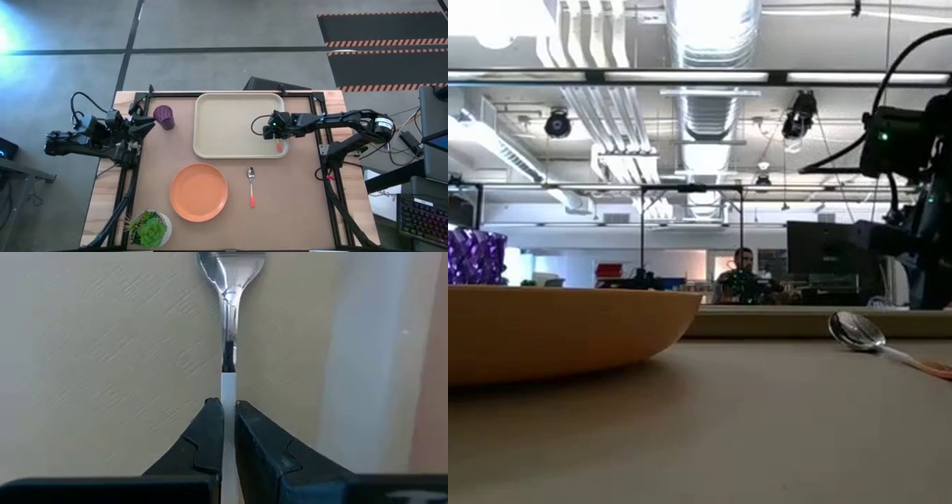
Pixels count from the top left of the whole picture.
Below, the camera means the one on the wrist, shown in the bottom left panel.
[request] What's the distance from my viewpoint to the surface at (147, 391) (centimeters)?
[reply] 12.1 cm
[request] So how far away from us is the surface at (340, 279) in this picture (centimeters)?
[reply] 10.9 cm
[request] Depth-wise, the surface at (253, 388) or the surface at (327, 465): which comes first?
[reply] the surface at (327, 465)
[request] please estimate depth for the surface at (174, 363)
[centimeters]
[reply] 11.8 cm
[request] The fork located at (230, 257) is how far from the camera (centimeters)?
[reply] 10.5 cm
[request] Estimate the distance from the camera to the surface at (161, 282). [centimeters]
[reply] 11.5 cm
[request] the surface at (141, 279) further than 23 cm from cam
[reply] no
